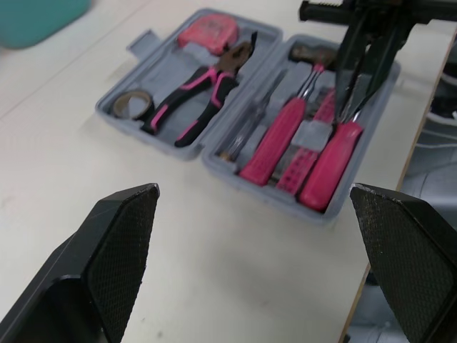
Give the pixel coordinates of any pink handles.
x=278, y=143
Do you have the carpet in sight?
No
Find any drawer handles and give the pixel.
Not in frame
